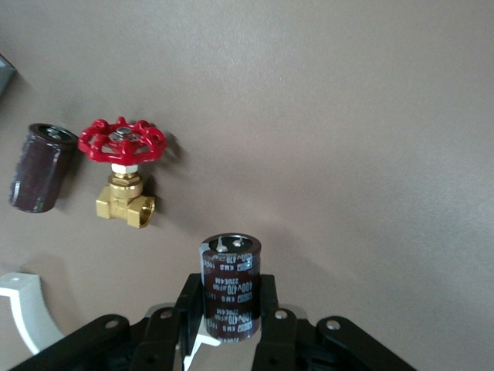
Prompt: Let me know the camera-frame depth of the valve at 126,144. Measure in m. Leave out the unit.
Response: 0.176

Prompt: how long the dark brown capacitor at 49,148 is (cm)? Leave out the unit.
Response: 6.7

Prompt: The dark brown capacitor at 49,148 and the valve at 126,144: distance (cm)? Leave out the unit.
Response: 7.7

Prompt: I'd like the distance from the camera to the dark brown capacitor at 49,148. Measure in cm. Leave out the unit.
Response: 21.0

